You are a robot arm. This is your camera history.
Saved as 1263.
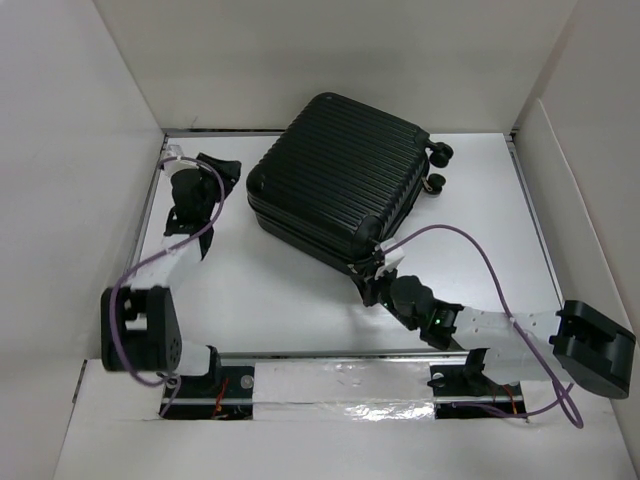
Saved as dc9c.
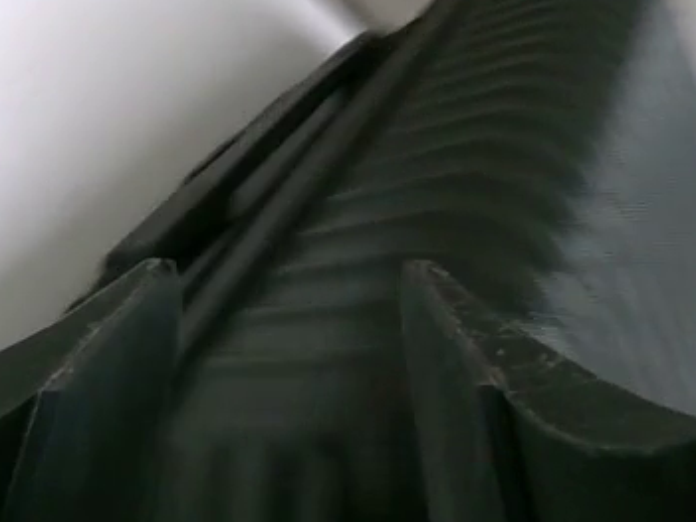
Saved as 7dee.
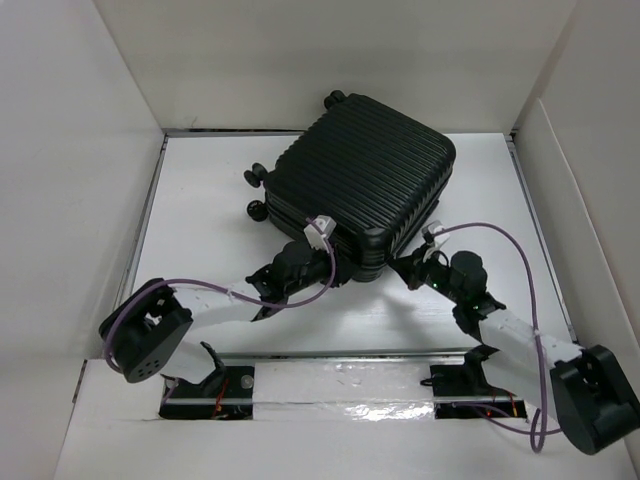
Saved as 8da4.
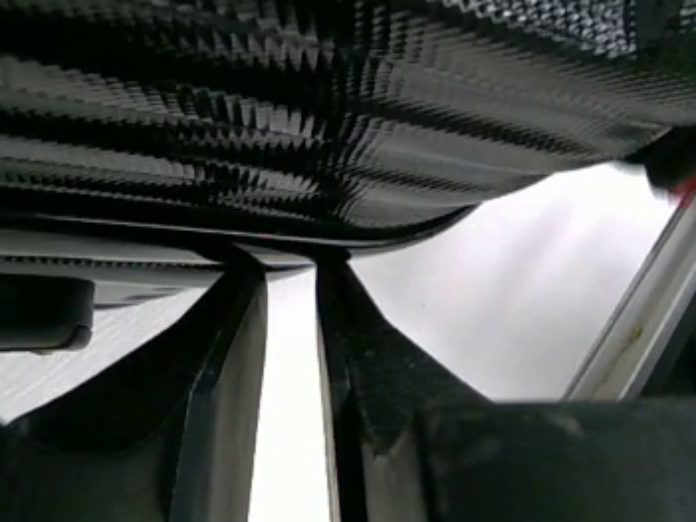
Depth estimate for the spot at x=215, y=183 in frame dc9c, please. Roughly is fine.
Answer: 30 cm
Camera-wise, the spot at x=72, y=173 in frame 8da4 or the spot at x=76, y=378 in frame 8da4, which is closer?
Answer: the spot at x=72, y=173 in frame 8da4
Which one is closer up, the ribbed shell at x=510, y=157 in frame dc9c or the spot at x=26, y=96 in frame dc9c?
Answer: the ribbed shell at x=510, y=157 in frame dc9c
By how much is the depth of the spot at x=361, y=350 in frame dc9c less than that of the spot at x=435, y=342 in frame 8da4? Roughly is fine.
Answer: 13 cm
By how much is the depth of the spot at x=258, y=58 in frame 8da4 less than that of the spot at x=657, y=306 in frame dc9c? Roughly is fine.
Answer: 21 cm
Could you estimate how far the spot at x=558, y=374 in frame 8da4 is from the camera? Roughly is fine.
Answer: 37 cm
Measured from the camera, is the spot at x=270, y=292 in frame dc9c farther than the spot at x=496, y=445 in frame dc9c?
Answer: yes
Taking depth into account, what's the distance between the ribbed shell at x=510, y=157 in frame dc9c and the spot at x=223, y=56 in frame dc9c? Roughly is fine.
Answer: 24 cm
